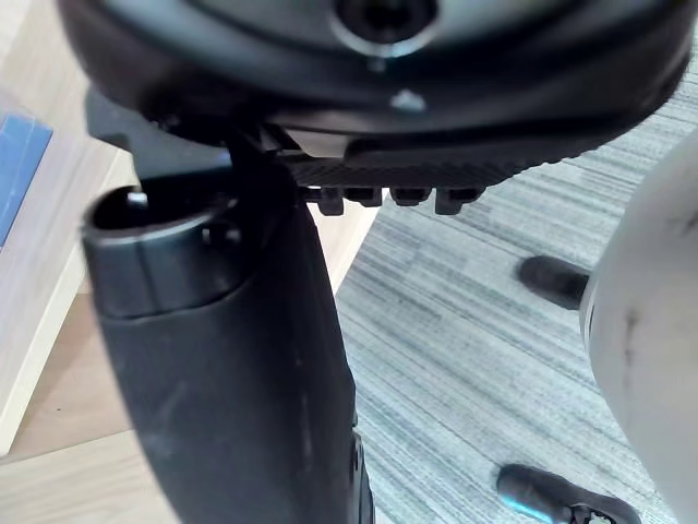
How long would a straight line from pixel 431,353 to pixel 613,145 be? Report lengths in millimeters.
approx. 466 millimeters
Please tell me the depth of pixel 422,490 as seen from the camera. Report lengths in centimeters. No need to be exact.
approx. 60 centimeters
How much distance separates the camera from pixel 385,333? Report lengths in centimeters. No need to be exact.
approx. 67 centimeters
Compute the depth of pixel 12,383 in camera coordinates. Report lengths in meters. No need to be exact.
approx. 0.33 meters
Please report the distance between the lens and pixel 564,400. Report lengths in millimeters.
approx. 524 millimeters
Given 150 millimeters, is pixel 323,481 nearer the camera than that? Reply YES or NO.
YES
